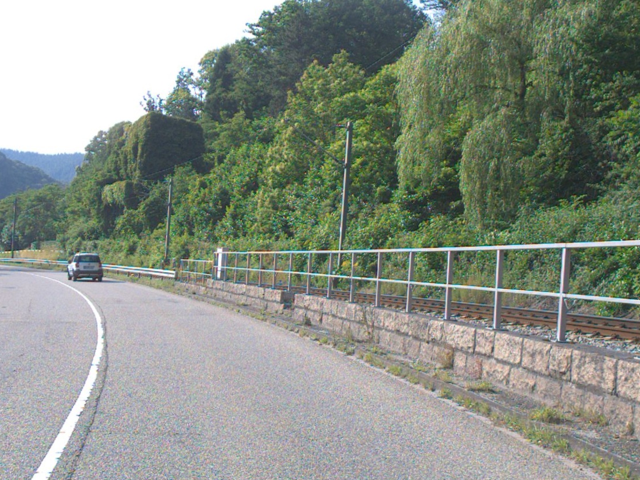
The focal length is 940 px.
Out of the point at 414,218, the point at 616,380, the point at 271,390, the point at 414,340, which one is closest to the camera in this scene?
the point at 616,380

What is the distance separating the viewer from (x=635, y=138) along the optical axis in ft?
92.2

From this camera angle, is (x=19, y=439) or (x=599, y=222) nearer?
(x=19, y=439)

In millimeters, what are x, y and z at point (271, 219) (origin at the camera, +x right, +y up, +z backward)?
(-3301, 1311, -63786)

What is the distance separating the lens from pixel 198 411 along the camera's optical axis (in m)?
9.67

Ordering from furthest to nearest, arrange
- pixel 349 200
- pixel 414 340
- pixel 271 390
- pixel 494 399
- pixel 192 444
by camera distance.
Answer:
pixel 349 200, pixel 414 340, pixel 271 390, pixel 494 399, pixel 192 444

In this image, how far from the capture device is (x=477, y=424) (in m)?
9.07

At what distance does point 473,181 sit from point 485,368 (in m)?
24.6

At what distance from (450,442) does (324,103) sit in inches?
2241

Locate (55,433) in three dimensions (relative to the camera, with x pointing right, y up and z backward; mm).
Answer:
(-2367, -1659, -8199)

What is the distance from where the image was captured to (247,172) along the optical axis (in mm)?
71427

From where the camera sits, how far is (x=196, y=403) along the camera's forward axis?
33.3 ft

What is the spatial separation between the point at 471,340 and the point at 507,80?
24032 millimetres

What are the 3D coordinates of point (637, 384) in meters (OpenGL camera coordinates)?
(2.76, -1.21, -8.40)

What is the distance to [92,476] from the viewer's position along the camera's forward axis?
21.6 feet

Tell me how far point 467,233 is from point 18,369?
83.5 ft

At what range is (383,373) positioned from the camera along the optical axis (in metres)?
13.2

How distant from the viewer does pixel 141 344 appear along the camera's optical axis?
17.0 m

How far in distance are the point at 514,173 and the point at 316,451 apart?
28731mm

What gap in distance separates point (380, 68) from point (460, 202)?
17.0 metres

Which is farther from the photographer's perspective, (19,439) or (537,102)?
(537,102)

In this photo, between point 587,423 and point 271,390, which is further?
point 271,390

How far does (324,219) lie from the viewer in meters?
50.8
